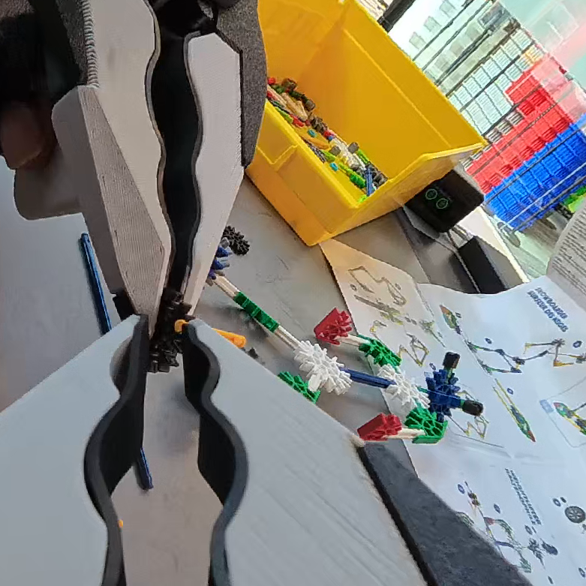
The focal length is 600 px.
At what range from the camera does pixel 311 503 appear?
0.084 m

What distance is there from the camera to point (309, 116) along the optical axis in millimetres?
697

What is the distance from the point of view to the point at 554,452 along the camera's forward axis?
1.721 ft

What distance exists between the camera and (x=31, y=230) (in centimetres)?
27.3

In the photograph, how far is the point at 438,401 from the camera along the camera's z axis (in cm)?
41.6

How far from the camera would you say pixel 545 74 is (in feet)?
17.705

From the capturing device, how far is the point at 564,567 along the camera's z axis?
432mm

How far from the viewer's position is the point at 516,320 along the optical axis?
631mm

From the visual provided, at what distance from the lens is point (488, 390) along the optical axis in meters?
0.544
